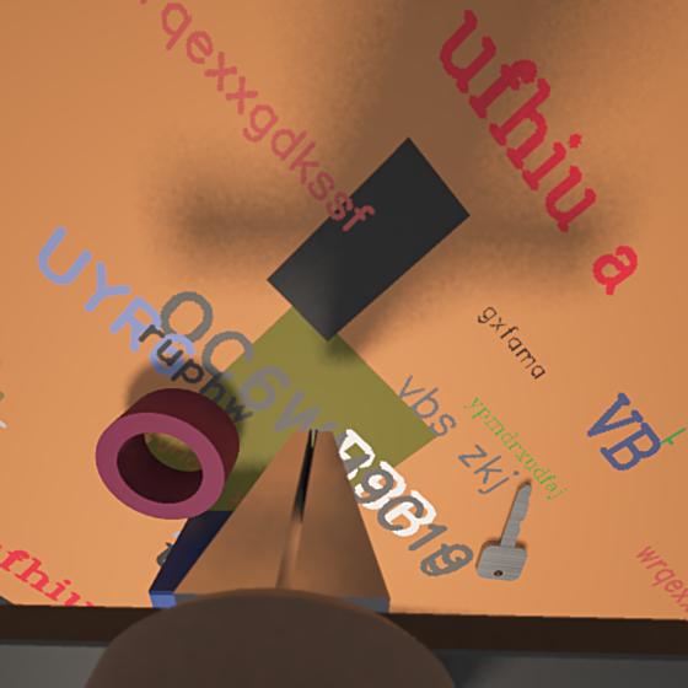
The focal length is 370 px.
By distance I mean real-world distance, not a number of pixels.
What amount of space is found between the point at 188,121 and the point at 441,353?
0.371 ft

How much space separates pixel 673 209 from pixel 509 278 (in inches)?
2.09

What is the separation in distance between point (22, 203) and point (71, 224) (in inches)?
0.65

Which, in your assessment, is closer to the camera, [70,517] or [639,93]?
[639,93]

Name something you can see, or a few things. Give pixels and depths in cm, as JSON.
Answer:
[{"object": "key", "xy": [506, 547], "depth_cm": 16.5}]

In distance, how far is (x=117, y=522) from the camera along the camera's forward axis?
0.172 metres

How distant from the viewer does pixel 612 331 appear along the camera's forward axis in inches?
5.23

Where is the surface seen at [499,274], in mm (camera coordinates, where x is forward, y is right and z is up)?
(128, 53, 24)

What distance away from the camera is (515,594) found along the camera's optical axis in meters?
0.179

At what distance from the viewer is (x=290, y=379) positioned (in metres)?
0.144

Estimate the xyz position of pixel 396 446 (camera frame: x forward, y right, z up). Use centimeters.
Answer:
(15.3, 2.1, -4.2)

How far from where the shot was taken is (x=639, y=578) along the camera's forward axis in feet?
0.566

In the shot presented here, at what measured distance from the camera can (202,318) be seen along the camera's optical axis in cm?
13.7

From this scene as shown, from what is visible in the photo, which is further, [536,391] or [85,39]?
[536,391]

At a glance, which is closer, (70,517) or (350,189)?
(350,189)

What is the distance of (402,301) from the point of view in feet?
0.433

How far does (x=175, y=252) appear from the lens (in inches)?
5.08

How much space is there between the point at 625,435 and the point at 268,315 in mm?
147
